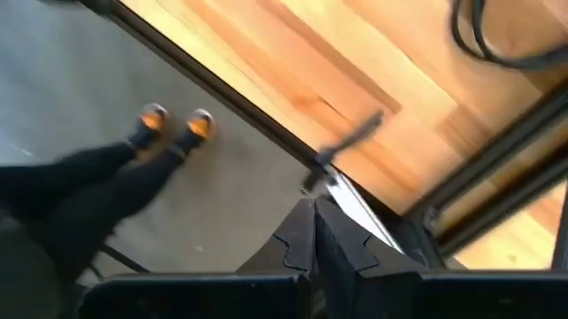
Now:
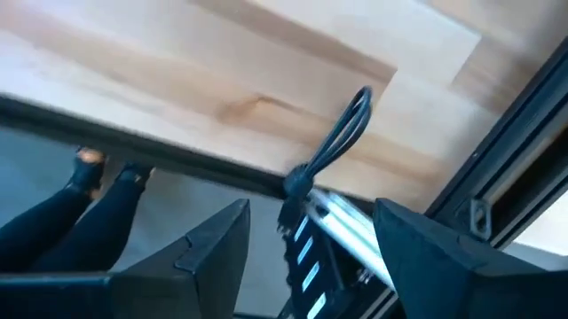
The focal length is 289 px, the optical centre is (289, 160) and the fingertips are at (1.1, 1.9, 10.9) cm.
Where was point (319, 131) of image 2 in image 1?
[347, 131]
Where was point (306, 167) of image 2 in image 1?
[333, 148]
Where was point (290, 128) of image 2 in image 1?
[332, 123]
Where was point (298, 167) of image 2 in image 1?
[327, 150]
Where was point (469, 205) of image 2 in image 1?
[429, 210]
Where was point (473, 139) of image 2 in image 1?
[443, 169]
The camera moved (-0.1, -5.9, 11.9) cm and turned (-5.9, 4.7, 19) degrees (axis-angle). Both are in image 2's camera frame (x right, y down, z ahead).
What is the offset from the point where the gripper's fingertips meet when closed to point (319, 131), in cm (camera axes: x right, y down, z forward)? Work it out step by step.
In image 1: (347, 131)
Lens distortion: small
With the camera's turn undone = (347, 131) rotated by (5.9, -4.7, -19) degrees = (306, 88)
Shift in y = 88 - 131 = -43 px
Pixels from centre = 88 - 160 = -72 px
Depth = (focal length · move down - pixels from centre · move ahead) / shift = (289 · (-5.9) - (-72) · 11.9) / (-43) = (-1705.1 - (-856.8)) / (-43) = -848.3 / (-43) = 19.7 cm
Right of the camera = (x - centre x) · depth / focal length = (319 - 289) · 19.7 / 289 = 2.0 cm
Down from the camera = (y - centre y) · depth / focal length = (131 - 160) · 19.7 / 289 = -2.0 cm
From the fingertips = (right, down, depth) - fingertips = (2.0, -2.0, 19.7) - (1.1, 1.9, 10.9) = (0.9, -3.9, 8.8) cm
Would closing now pinch that exact spot? no
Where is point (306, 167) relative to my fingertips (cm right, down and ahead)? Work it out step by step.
In image 1: (333, 148)
Lens distortion: small
With the camera's turn undone = (333, 148) rotated by (5.9, -4.7, -19) degrees = (299, 109)
Shift in y = 109 - 167 = -58 px
Pixels from centre = 109 - 160 = -51 px
Depth = (focal length · move down - pixels from centre · move ahead) / shift = (289 · (-5.9) - (-51) · 11.9) / (-58) = (-1705.1 - (-606.9)) / (-58) = -1098.2 / (-58) = 18.9 cm
Right of the camera = (x - centre x) · depth / focal length = (306 - 289) · 18.9 / 289 = 1.1 cm
Down from the camera = (y - centre y) · depth / focal length = (167 - 160) · 18.9 / 289 = 0.5 cm
From the fingertips = (right, down, depth) - fingertips = (1.1, 0.5, 18.9) - (1.1, 1.9, 10.9) = (0.0, -1.4, 8.0) cm
Would closing now pinch that exact spot? no
